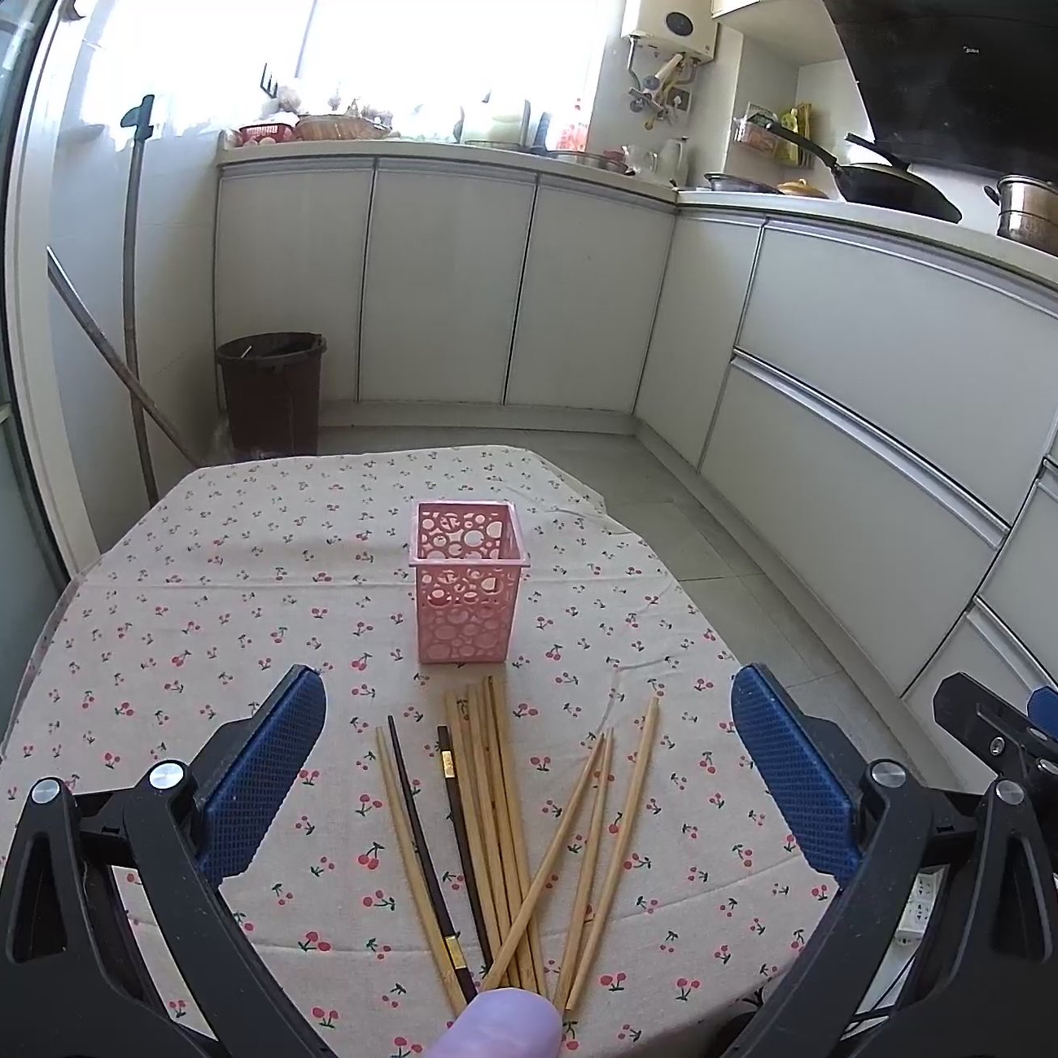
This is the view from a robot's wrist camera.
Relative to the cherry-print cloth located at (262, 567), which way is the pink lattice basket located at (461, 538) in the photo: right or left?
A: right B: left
A: right
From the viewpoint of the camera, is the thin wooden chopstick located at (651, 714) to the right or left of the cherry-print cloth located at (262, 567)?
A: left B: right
B: right
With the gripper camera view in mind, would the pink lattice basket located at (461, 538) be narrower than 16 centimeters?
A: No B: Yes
B: Yes
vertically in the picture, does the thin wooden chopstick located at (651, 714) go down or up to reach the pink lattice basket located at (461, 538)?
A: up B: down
A: up
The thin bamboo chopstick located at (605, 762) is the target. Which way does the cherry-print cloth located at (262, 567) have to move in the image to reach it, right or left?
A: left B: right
B: right
